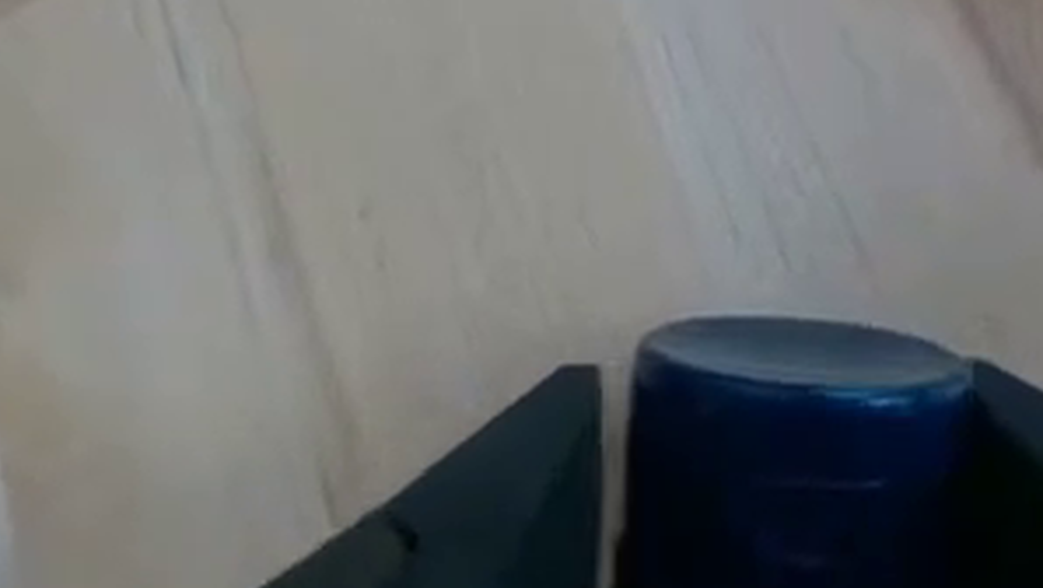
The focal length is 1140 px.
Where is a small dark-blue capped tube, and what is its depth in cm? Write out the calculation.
Position in the image: (789, 523)
Edges: (619, 574), (962, 582)
Span in the image = sqrt((962 - 619)^2 + (582 - 574)^2) = 343 px
Physical span: about 2.8 cm
Depth = focal length * physical span / span in the image = 1140 * 2.8 / 343 = 9.3 cm
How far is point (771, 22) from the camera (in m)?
0.120
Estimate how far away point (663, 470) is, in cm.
9.2
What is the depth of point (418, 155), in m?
0.127
